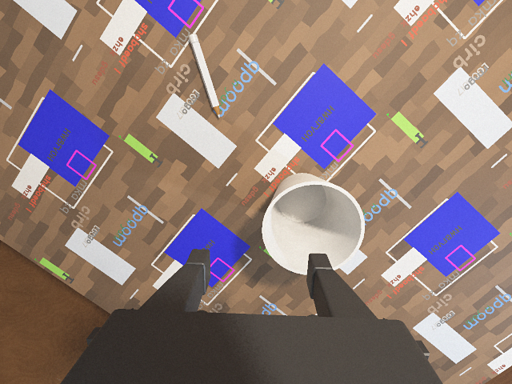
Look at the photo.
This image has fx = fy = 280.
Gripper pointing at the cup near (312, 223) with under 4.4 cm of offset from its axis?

no

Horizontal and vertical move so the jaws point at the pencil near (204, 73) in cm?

6.1 cm left, then 11.4 cm up

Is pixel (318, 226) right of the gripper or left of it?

right

